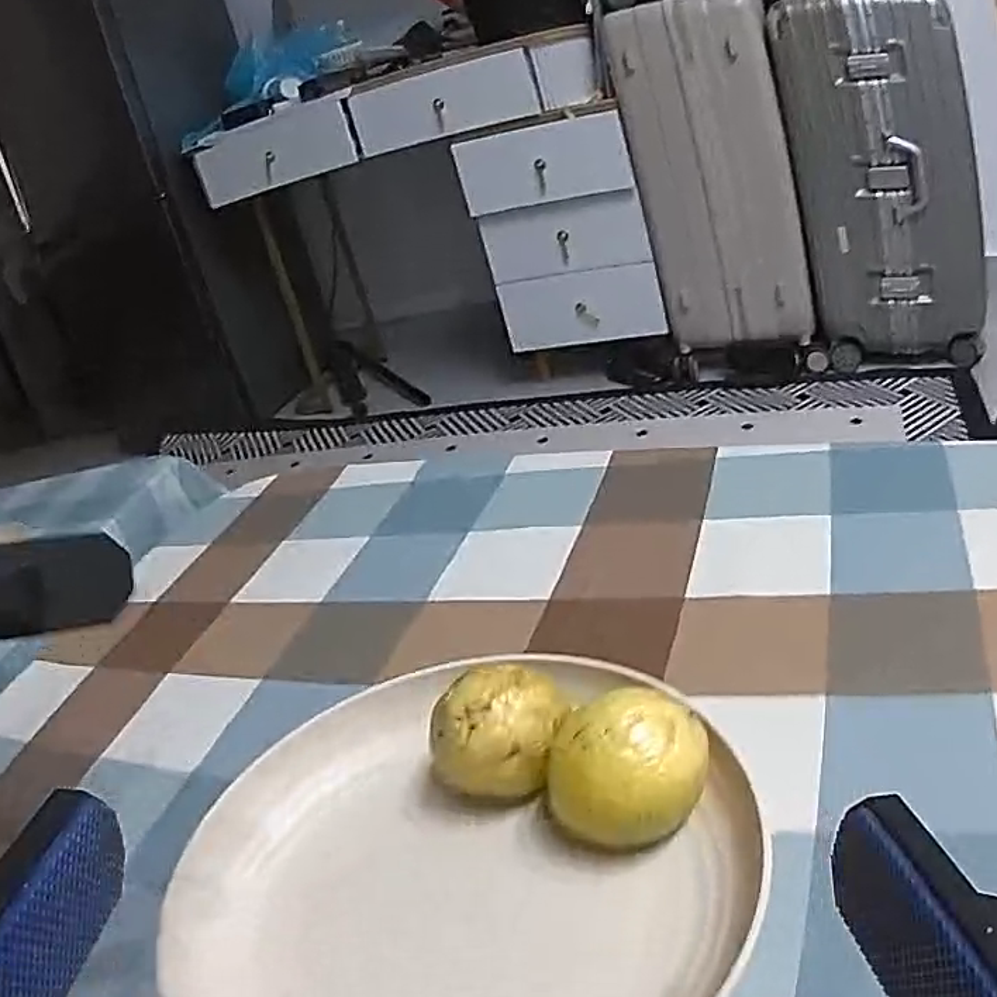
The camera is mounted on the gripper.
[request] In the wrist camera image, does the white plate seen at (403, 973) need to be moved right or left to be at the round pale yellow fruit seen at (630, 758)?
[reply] Right
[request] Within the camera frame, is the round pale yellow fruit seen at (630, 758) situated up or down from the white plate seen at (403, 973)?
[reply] Up
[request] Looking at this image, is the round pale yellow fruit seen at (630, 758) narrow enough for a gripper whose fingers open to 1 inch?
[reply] No
